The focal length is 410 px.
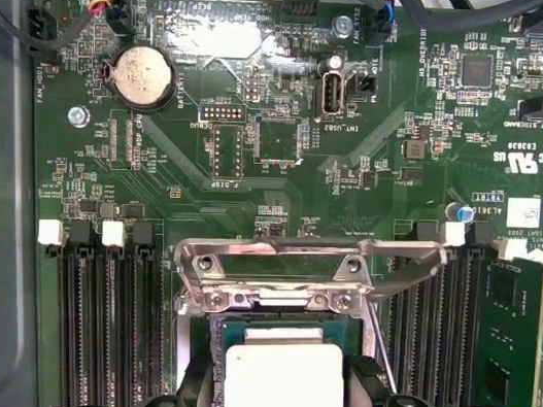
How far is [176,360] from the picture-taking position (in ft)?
0.50

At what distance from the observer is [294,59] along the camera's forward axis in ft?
0.50

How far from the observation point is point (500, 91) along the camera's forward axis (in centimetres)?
16.0

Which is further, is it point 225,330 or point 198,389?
point 225,330

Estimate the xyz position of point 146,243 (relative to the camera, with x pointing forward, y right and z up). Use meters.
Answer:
(0.134, -0.042, -0.013)

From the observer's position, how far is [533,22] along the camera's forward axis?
15.5 cm

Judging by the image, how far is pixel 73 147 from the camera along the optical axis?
0.481 feet

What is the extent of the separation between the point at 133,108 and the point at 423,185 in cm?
11.3

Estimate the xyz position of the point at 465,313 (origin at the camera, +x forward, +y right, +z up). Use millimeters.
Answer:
(160, 75, -43)

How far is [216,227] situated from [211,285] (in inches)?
0.86

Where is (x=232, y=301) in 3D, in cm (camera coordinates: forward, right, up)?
(14.9, -1.4, -3.6)

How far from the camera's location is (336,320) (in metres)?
0.15

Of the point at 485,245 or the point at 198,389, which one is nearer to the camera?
the point at 198,389

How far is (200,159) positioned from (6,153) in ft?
0.21

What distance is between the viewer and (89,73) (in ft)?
0.48

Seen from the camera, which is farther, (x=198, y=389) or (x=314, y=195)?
(x=314, y=195)

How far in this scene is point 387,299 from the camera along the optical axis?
15.8 centimetres

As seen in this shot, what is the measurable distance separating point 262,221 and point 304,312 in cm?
3.8

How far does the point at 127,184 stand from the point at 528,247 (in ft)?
0.52

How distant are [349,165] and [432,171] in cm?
3.2

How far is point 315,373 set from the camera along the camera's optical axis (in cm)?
14.5
